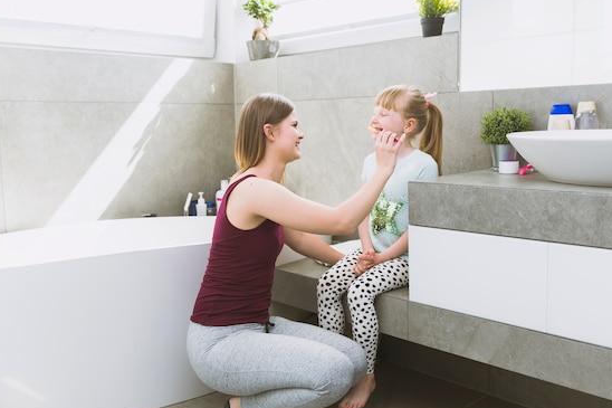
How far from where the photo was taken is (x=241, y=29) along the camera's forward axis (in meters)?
3.72

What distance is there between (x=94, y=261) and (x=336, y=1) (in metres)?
1.93

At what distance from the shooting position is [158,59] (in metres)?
3.32

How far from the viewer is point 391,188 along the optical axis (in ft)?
7.44

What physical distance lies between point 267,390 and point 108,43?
2139 mm

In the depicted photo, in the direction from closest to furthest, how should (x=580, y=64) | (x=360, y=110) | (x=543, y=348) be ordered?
(x=543, y=348) → (x=580, y=64) → (x=360, y=110)

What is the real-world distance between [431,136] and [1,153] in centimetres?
183

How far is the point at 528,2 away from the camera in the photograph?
2261 millimetres

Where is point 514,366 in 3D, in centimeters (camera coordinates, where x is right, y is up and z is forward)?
(58, -45, 181)

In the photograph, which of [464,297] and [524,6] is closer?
[464,297]

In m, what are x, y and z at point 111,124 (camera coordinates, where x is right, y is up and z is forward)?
(-0.95, 0.39, 3.19)

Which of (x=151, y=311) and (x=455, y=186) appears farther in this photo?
(x=151, y=311)

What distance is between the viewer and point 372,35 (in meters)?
3.18

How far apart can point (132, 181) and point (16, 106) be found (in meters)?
0.66

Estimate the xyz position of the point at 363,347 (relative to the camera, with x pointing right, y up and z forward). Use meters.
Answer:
(0.19, -0.48, 2.17)

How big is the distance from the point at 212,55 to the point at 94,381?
6.96ft

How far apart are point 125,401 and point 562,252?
5.11ft

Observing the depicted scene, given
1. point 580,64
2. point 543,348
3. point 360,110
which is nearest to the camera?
point 543,348

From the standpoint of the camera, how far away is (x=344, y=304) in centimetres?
228

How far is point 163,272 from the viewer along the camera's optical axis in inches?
91.0

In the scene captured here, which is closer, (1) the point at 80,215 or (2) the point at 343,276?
(2) the point at 343,276

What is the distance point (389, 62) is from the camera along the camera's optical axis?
2785 millimetres

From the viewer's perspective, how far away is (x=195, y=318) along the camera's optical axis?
6.87ft
